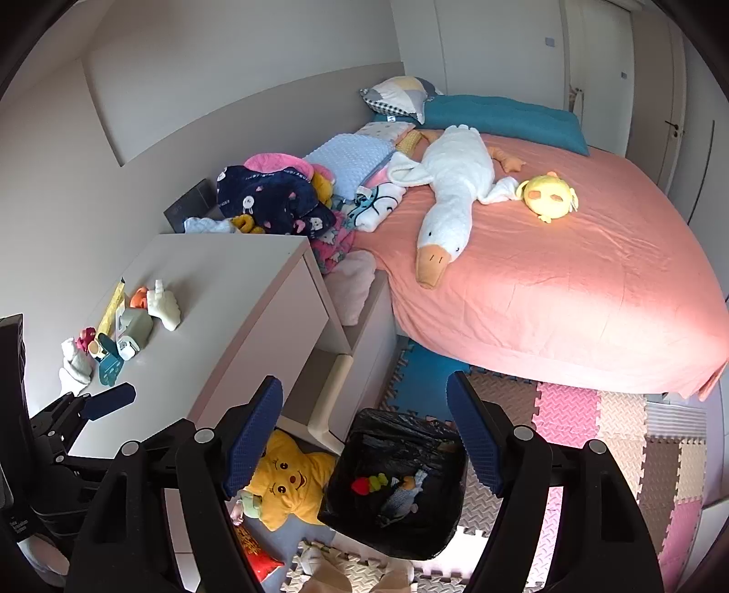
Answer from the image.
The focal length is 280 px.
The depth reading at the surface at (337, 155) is 90.3 cm.
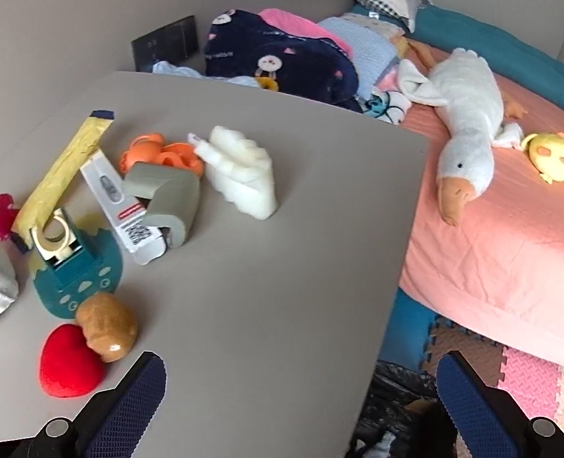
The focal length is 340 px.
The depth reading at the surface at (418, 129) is 88.2 cm.
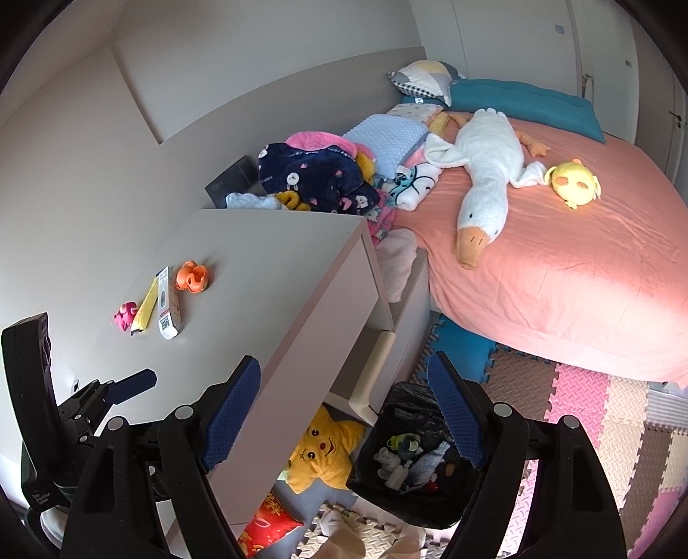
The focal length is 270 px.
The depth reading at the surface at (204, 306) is 35.2 cm.
